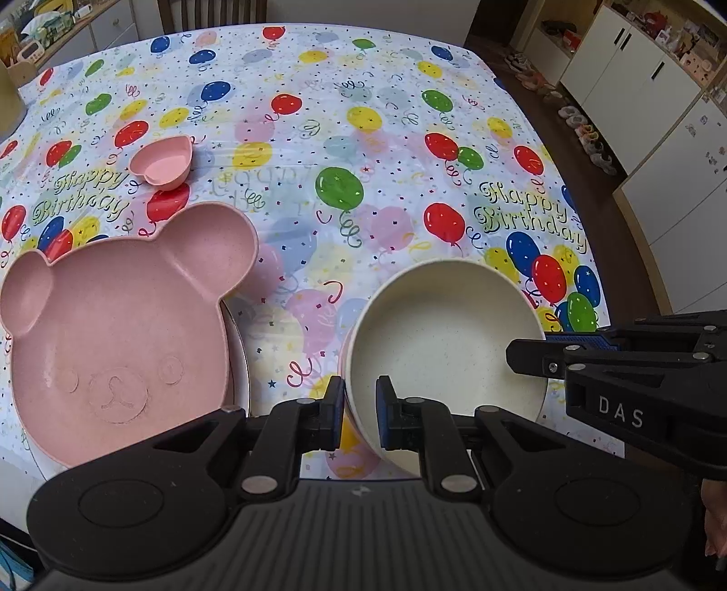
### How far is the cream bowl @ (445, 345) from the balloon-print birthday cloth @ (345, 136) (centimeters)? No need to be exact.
26 cm

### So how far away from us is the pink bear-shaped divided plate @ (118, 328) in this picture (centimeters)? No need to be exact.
20 cm

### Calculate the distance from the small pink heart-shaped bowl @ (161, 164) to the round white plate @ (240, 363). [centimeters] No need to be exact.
24 cm

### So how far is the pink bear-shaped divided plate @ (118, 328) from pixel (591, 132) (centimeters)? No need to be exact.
254 cm

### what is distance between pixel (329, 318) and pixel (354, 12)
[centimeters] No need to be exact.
123 cm

